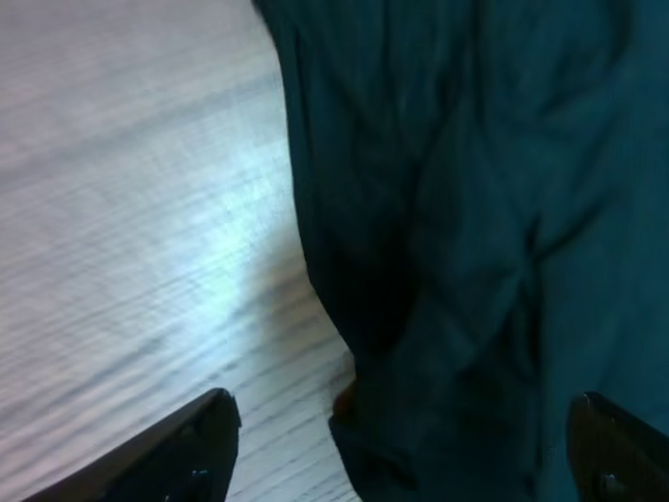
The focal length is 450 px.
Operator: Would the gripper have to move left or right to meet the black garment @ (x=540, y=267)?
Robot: right
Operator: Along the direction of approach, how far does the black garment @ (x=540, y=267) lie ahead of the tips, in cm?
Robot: 10.9 centimeters
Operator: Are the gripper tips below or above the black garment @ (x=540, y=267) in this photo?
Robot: below
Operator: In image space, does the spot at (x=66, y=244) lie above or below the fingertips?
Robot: above
